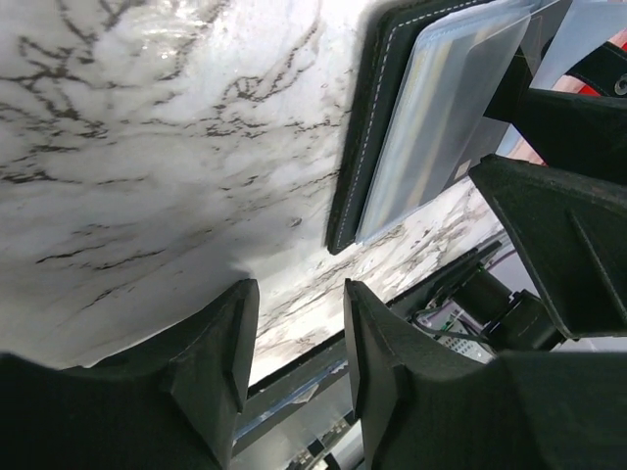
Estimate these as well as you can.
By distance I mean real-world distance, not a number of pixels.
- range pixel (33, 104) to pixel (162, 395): 0.05 metres
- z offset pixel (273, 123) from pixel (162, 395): 0.04 metres
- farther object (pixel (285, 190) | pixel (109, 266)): pixel (285, 190)
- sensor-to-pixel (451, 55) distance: 0.12 metres
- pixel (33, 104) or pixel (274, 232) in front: pixel (33, 104)
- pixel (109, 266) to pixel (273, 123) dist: 0.06 metres
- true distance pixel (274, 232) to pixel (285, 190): 0.02 metres
